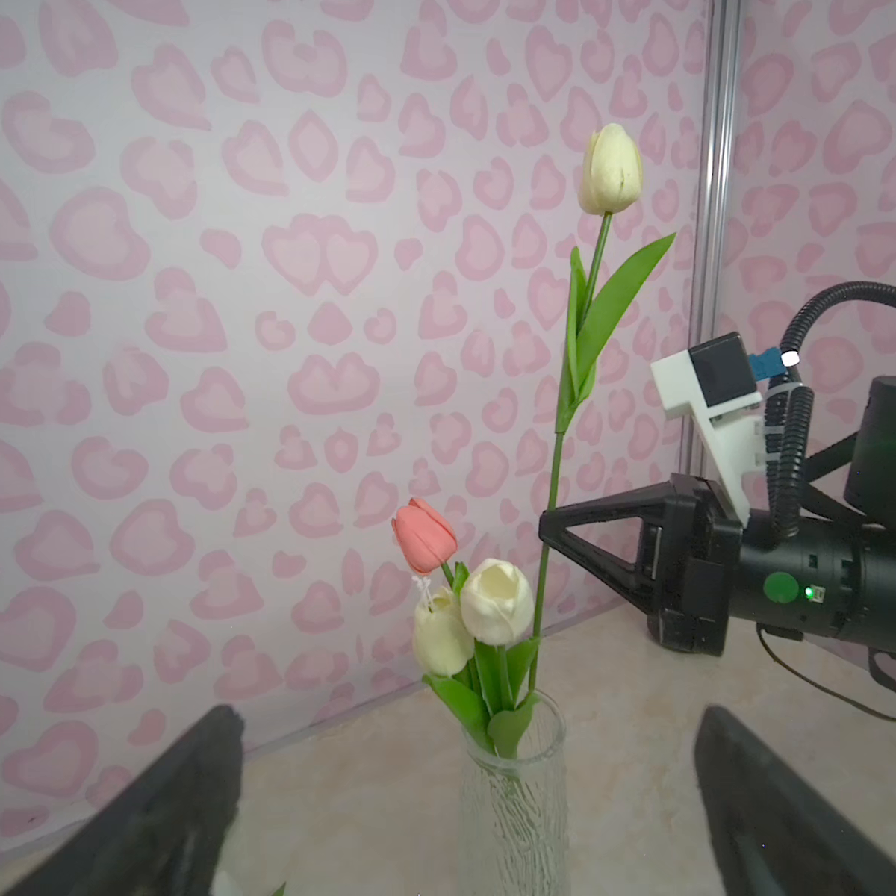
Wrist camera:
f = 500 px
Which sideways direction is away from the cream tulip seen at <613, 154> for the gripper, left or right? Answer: left
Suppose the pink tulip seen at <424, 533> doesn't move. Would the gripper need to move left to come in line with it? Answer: Yes.
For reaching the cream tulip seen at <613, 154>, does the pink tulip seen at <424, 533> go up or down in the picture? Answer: up
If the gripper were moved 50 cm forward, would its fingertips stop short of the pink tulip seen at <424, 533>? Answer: No.
